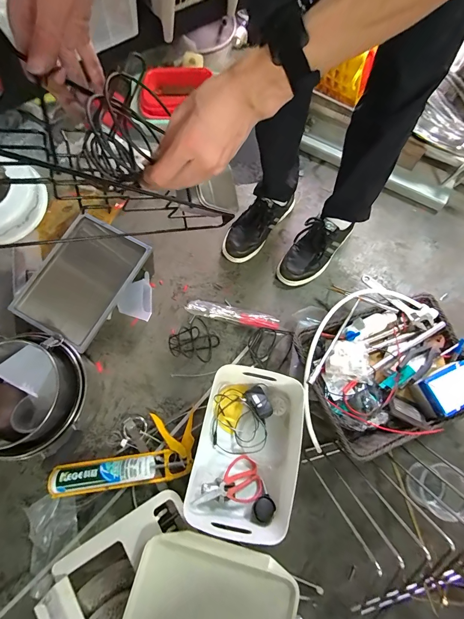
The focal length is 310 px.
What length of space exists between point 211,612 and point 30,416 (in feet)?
1.699

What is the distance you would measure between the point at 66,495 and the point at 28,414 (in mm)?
196

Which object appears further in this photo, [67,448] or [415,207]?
[415,207]

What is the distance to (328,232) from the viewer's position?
2.671 ft

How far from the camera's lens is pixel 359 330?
0.727 m

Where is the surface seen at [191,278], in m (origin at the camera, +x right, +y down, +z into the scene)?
(-0.113, -0.086, 0.870)

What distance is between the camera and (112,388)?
774 millimetres

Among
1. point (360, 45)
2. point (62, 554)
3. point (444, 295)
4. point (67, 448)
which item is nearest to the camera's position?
point (360, 45)

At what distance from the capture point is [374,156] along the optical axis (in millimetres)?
610

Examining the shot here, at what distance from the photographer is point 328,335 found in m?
0.739

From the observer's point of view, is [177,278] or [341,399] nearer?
[341,399]

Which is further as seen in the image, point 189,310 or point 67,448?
point 189,310

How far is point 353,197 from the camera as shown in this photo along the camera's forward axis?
681mm

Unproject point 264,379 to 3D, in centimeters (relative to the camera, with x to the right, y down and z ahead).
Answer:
(7.3, 15.8, 71.1)

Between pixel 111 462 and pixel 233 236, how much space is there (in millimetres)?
617

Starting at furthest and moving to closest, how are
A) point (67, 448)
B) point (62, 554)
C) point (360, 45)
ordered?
point (62, 554)
point (67, 448)
point (360, 45)

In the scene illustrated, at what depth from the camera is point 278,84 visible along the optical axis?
0.311 metres

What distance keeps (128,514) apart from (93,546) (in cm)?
8.0

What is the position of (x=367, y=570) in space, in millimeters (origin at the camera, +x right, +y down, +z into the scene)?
(279, 540, 648)

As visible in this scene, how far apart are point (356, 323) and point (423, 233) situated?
403 mm

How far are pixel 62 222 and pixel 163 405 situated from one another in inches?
24.07

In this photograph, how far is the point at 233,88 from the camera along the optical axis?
1.021 feet

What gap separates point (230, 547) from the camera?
0.611 metres
